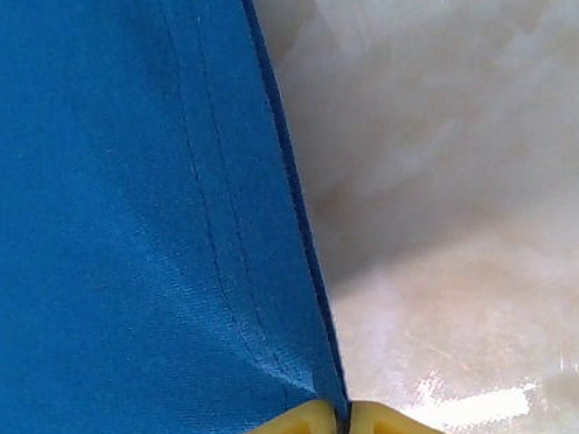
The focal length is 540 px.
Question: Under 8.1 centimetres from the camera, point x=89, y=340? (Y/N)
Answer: N

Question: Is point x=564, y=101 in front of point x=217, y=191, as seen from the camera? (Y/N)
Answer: Y

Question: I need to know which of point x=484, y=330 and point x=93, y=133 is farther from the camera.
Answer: Point x=93, y=133

